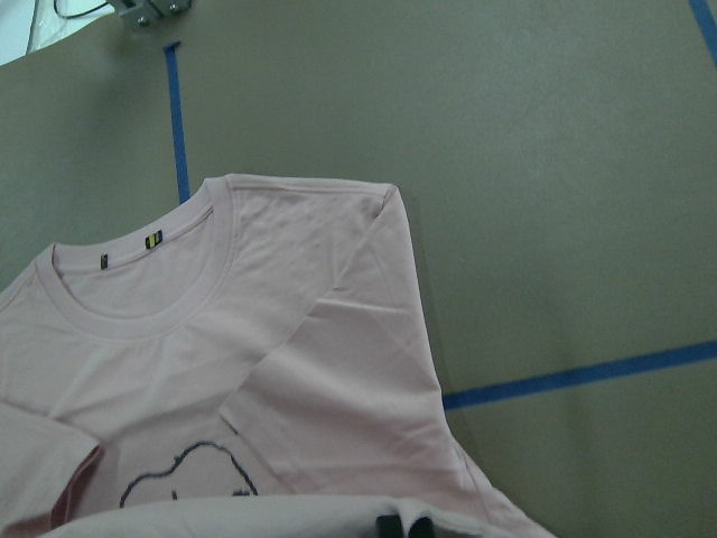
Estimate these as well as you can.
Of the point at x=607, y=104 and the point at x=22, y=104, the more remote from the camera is the point at x=22, y=104.
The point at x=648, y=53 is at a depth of 350 millimetres.
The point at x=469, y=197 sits 361 millimetres from the camera.
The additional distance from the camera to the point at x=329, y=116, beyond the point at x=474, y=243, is 53 millimetres.
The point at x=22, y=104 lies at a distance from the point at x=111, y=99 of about 105 millimetres.
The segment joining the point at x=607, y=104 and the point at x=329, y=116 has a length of 199 millimetres.
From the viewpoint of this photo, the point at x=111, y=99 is 469 millimetres away.
